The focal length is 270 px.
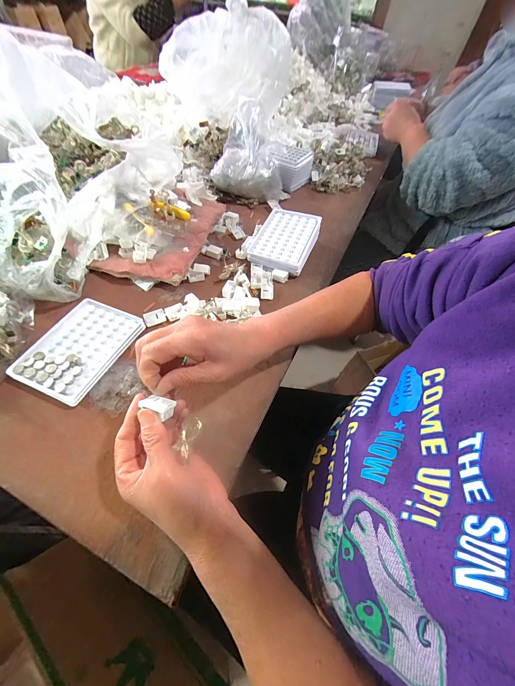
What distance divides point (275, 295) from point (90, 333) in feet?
0.874

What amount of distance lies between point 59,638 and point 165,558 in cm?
31.4

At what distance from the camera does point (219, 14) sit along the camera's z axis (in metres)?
0.584

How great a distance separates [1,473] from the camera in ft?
0.862

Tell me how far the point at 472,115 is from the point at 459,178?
5.28 inches

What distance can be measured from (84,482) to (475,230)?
3.307ft

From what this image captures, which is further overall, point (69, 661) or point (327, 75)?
point (327, 75)

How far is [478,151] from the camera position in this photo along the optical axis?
57.2 cm

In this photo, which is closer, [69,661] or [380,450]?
[380,450]

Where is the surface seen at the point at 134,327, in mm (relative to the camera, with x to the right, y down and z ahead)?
(-164, -21, 360)

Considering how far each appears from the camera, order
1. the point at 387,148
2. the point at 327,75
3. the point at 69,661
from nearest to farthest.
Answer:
1. the point at 69,661
2. the point at 387,148
3. the point at 327,75

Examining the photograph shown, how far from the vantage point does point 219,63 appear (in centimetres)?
65.1

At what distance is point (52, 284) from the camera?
0.346 meters

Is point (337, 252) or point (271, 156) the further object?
point (271, 156)

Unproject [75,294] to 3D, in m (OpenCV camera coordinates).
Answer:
(-0.265, -0.070, 0.392)

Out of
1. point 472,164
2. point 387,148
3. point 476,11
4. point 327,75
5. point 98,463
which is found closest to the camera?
point 98,463

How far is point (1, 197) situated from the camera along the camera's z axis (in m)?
0.341

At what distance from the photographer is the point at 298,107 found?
2.970ft

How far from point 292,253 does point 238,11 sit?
56.0 cm

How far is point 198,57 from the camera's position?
0.643m

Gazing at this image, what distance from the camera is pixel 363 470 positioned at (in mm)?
208

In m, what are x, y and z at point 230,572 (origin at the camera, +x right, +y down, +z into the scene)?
(-0.020, 0.175, 0.206)

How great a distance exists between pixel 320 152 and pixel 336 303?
540mm
